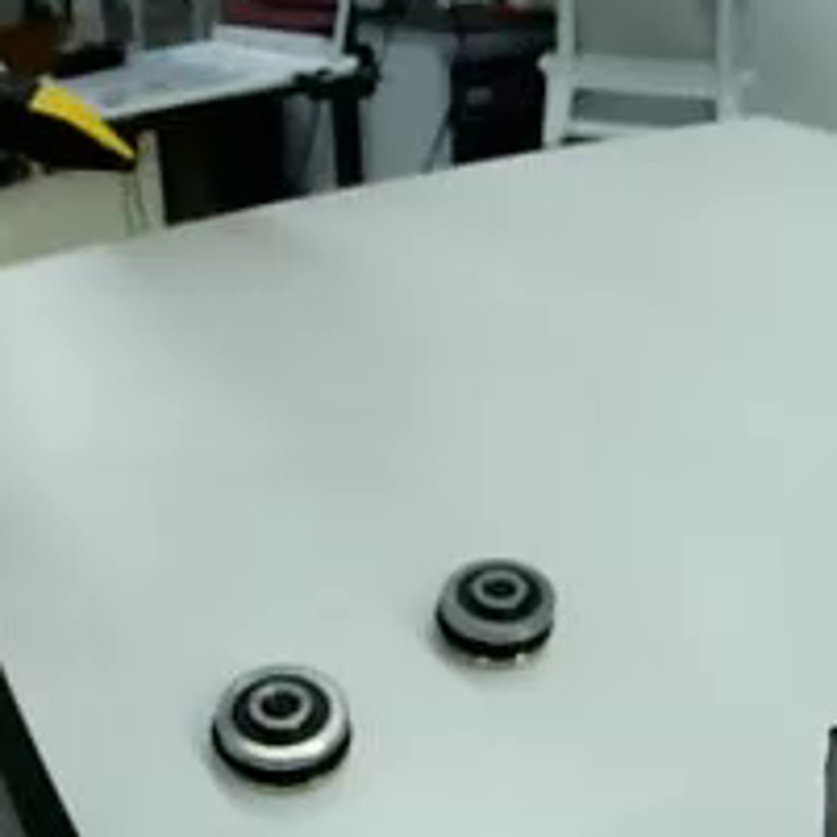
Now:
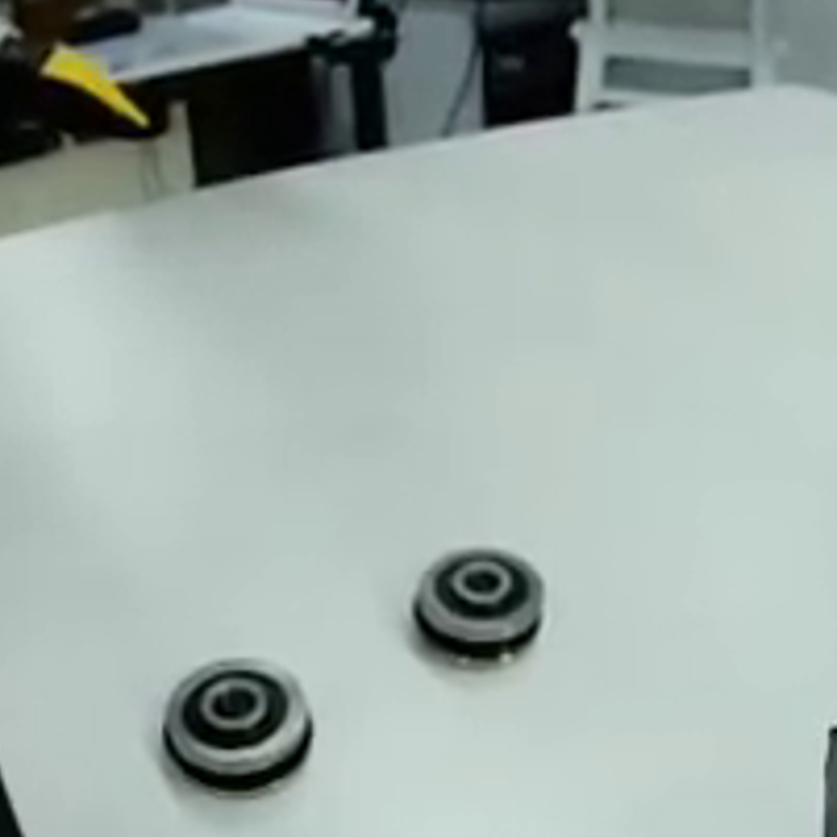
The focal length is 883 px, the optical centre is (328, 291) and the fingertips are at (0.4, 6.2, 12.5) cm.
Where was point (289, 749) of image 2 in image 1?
[331, 747]
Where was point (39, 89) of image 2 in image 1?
[27, 125]
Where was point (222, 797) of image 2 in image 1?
[269, 792]
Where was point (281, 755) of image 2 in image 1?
[324, 753]
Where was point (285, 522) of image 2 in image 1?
[304, 537]
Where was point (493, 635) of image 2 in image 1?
[510, 637]
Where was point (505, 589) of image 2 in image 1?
[521, 595]
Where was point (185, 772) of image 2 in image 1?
[233, 769]
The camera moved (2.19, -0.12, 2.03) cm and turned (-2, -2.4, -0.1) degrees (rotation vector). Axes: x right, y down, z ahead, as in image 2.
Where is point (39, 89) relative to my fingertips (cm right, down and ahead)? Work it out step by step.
In image 1: (27, 125)
Lens distortion: too large to triangulate
Depth by eye ≈ 29.6 cm
Right of the camera ≈ -10.3 cm
Down from the camera ≈ -7.2 cm
Offset = (right, down, depth) − fingertips = (-10.3, -7.2, 29.6) − (0.4, 6.2, 12.5) = (-10.7, -13.4, 17.1) cm
If I closed now, would that point be between the fingertips? no
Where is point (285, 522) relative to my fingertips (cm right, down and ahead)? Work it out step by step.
In image 1: (304, 537)
Lens distortion: small
Corrected for the turn = (304, 537) rotated by (2, 2.4, 0.1) degrees = (341, 504)
Parallax in x = 341 − 285 = 56 px
Pixels from centre = 341 − 328 = 13 px
Depth = (focal length × move right − pixels from centre × move ahead) ÷ parallax = (883 × 2.19 − 13 × 2.03) ÷ 56 = (1933.77 − 26.39) ÷ 56 = 1907.38 ÷ 56 = 34.1 cm
Right of the camera ≈ -1.7 cm
Down from the camera ≈ 9.2 cm
Offset = (right, down, depth) − fingertips = (-1.7, 9.2, 34.1) − (0.4, 6.2, 12.5) = (-2.1, 3.0, 21.6) cm
If I closed now, would that point be between the fingertips? no
